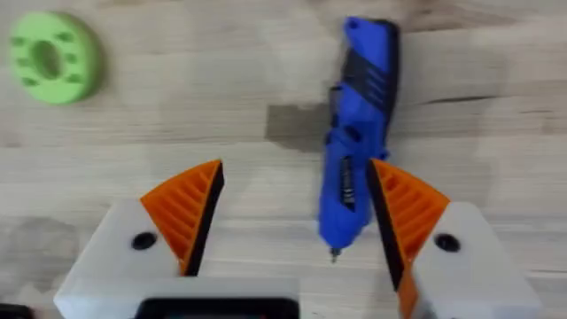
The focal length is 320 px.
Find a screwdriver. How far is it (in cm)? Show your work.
Location: (356, 168)
Endpoints: (338, 254), (375, 20)
Apparent size = sqrt((375 - 338)^2 + (254 - 20)^2) = 237 px
Physical size: about 21.1 cm
Depth = focal length * physical size / apparent size = 320 * 21.1 / 237 = 28.5 cm
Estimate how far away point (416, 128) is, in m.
0.30
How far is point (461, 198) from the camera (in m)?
0.31
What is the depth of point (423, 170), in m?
0.31
